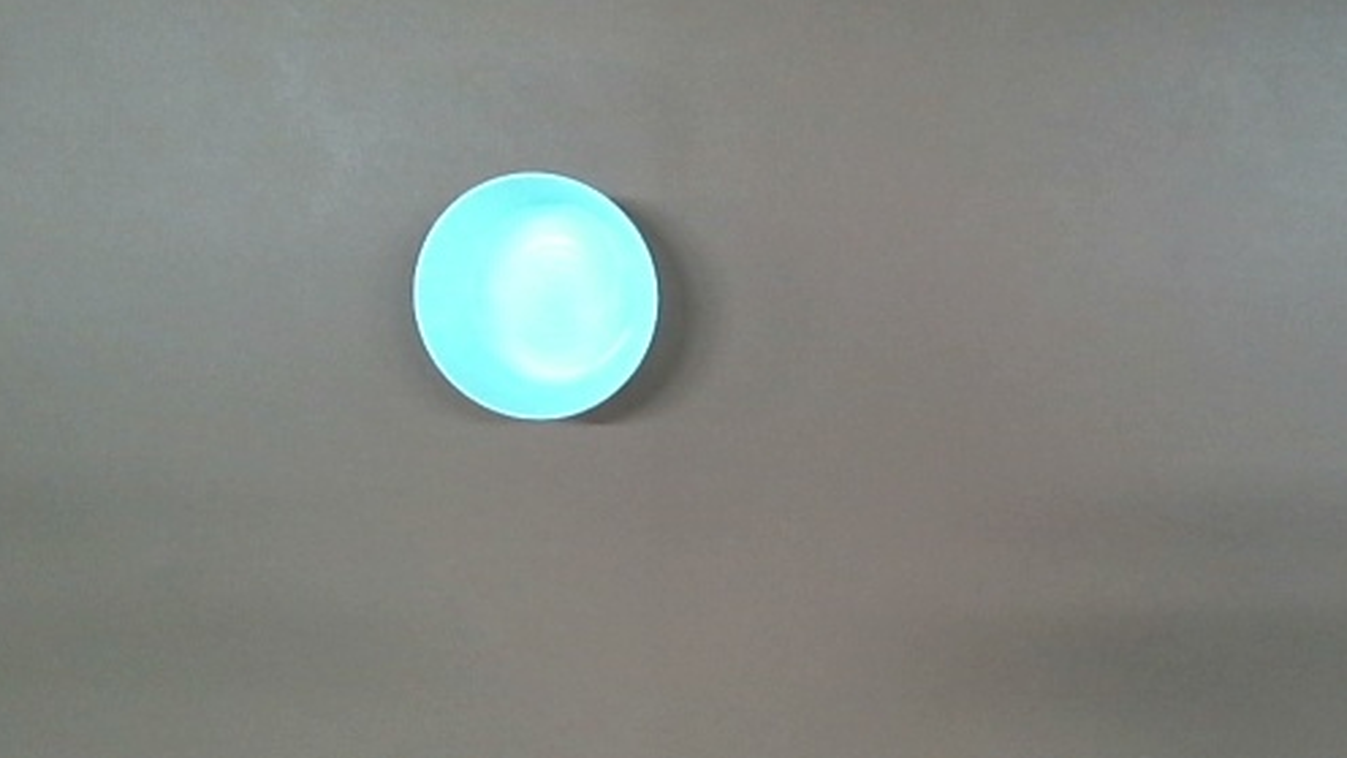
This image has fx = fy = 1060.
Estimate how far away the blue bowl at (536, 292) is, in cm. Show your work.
Actual size ≈ 12.2 cm
Opposite edges: (534, 172), (534, 419)
Size in the image = 419 − 172 = 247 px
Depth = focal length × actual size ÷ size in the image = 1060 × 12.2 ÷ 247 = 52.4 cm
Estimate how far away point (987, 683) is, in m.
0.57
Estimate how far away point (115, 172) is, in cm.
54.7
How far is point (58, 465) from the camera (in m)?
0.57
